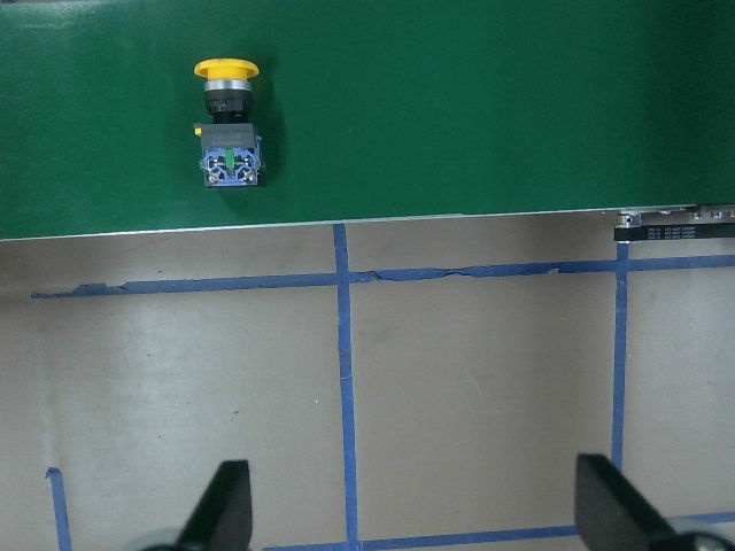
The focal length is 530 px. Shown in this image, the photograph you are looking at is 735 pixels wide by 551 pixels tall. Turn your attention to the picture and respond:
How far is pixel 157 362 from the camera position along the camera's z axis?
1.437 ft

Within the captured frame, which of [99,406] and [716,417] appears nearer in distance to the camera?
[99,406]

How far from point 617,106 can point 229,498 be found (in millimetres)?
356

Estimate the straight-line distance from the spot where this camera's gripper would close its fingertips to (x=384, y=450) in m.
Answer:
0.313

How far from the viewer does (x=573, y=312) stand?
1.489 ft

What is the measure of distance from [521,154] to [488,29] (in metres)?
0.085

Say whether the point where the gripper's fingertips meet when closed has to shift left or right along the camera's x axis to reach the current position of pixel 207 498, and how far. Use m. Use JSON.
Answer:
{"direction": "left", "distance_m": 0.049}

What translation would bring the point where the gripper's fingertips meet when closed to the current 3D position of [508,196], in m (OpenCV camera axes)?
(0.083, -0.111, 0.204)

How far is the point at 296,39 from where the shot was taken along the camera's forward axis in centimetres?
34.7

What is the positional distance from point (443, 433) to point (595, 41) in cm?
32.3

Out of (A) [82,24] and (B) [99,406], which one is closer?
(A) [82,24]

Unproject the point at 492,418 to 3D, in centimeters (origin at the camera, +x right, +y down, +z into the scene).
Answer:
(10.5, 12.3, 46.1)

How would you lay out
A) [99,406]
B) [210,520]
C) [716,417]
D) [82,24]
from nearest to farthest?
[210,520] < [82,24] < [99,406] < [716,417]

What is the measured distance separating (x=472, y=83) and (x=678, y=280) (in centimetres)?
25.6

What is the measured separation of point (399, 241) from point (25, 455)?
35.7 centimetres

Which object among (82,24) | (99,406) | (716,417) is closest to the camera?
(82,24)

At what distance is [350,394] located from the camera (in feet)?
1.480

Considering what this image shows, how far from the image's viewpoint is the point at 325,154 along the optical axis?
35.5 centimetres

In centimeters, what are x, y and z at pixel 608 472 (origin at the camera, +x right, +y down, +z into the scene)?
(5.9, 4.8, 13.1)

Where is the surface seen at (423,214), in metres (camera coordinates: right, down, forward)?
(0.036, -0.042, 0.362)

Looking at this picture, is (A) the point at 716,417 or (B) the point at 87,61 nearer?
(B) the point at 87,61

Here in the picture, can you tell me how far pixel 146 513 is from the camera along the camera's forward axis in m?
0.453

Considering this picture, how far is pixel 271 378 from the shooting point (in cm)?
44.5

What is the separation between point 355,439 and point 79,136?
310 mm

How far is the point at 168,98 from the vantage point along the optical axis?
13.62 inches

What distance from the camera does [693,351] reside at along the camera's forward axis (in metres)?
0.465

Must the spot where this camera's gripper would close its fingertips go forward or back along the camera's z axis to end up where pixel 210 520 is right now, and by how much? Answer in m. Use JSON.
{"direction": "back", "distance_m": 0.047}
